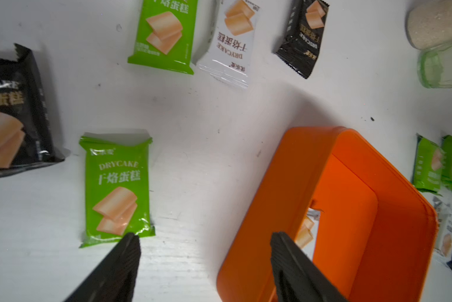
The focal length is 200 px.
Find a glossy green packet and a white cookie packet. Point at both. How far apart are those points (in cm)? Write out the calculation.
Glossy green packet: at (428, 167), depth: about 29.2 cm
White cookie packet: at (226, 59), depth: about 18.0 cm
Difference in the image plane: about 33.0 cm
Depth difference = 29.2 - 18.0 = 11.2 cm
Total distance = sqrt(difference in the image plane^2 + depth difference^2) = sqrt(33.0^2 + 11.2^2) = 34.8 cm
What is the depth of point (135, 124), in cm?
16.5
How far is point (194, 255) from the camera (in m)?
0.181
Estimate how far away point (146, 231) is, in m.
0.154
